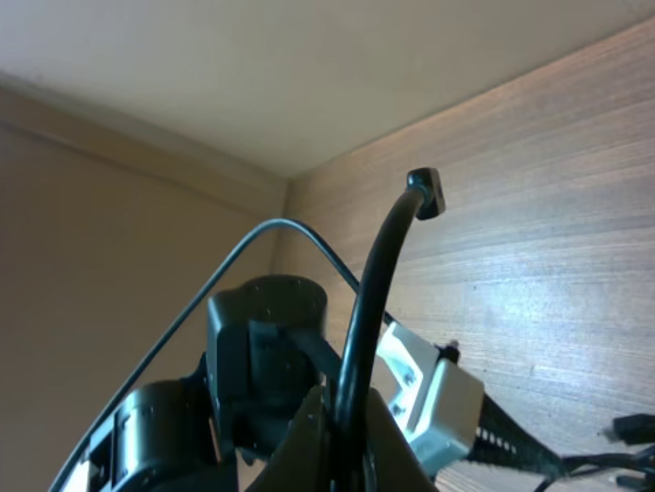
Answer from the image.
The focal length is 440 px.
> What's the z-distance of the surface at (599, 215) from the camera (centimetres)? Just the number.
43.8
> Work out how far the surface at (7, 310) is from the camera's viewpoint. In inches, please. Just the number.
33.0
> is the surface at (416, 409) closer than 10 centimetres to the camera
No
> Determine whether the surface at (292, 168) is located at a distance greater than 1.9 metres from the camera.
No
